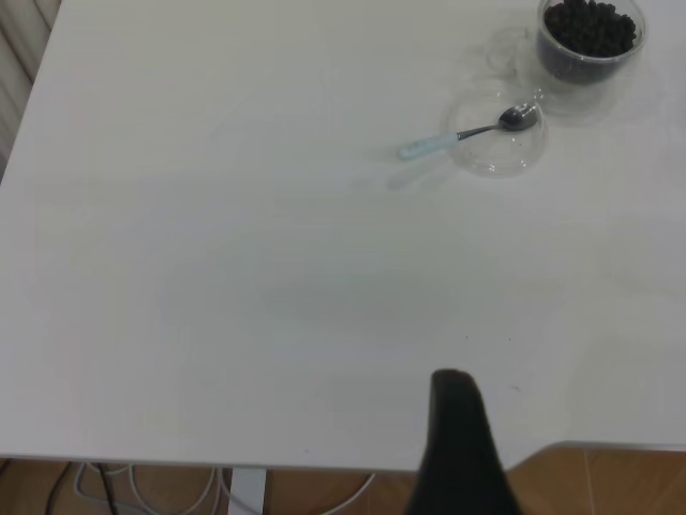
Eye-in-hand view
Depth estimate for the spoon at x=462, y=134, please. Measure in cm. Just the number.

55.9

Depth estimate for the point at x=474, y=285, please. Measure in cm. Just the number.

50.2

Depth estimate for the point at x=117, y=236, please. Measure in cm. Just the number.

51.7

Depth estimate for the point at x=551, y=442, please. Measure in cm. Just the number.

45.1

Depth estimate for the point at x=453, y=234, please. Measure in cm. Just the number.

52.1

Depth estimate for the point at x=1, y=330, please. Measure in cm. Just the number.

48.2

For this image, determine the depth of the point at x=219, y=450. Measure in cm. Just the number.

44.7

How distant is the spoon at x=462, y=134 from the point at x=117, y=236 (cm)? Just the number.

29.4

